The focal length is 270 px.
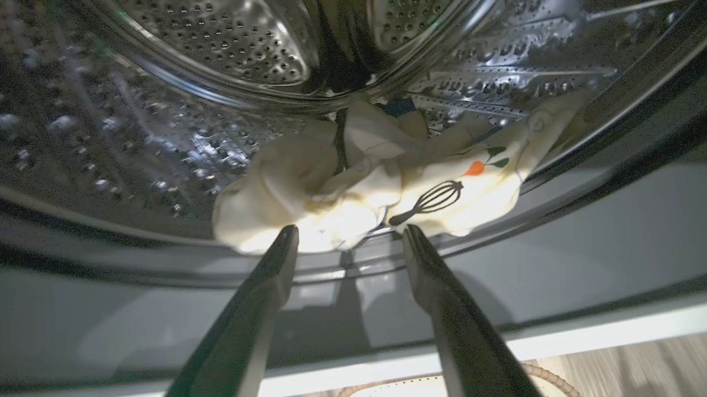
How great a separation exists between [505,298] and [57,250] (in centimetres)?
24.6

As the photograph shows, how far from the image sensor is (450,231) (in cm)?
15.9

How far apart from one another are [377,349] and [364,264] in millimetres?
54

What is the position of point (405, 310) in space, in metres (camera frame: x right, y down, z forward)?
(0.036, 0.077, 0.178)

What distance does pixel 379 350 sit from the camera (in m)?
0.173

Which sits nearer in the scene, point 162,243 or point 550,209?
point 550,209

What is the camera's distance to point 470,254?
0.165 metres

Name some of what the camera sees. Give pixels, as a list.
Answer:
- grey gasket (580,220)
- clothes (358,176)
- perforated steel drum (221,43)

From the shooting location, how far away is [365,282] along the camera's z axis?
193 mm

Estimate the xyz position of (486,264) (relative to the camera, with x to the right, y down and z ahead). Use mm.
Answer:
(79, 42, 158)

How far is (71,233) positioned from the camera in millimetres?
145

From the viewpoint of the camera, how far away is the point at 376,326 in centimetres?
17.9

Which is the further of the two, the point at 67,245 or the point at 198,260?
the point at 198,260

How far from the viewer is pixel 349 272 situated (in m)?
0.198

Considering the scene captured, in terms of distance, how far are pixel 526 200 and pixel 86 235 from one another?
0.251 metres

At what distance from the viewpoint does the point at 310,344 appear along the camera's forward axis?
181mm

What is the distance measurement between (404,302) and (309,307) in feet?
0.217
